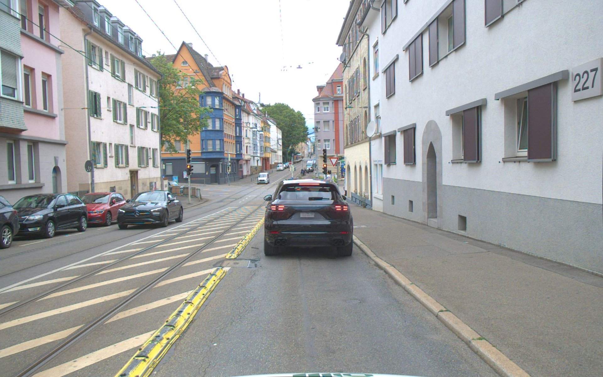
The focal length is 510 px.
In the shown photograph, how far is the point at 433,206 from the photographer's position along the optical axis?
54.5 feet

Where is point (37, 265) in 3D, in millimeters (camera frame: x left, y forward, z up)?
(5826, 10994, -1659)

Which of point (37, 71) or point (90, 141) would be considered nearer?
point (37, 71)

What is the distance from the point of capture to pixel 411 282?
26.1 ft

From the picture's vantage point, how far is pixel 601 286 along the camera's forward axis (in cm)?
681

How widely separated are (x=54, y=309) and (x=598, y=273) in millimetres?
7665

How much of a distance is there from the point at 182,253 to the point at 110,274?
10.3 ft

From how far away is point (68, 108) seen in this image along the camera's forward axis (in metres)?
29.7

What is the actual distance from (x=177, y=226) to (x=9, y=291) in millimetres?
13796

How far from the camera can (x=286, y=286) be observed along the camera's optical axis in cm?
785

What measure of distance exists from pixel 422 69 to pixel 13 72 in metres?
16.6

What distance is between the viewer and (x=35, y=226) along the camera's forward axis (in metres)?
16.3

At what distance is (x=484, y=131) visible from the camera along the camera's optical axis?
1171 cm

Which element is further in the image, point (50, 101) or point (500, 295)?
point (50, 101)

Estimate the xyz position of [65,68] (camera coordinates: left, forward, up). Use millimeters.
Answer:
(14097, 29615, 6510)

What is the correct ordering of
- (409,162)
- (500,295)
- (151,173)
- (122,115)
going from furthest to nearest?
(151,173)
(122,115)
(409,162)
(500,295)

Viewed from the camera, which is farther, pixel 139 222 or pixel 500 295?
pixel 139 222

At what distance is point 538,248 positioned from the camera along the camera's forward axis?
30.4 feet

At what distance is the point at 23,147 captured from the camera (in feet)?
73.9

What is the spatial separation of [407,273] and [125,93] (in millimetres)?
32715

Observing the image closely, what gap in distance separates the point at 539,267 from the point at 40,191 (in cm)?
2270

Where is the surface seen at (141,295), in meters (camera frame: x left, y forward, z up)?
(2.47, 7.60, -1.56)

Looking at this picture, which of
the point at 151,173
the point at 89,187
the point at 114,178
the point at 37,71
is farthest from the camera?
the point at 151,173
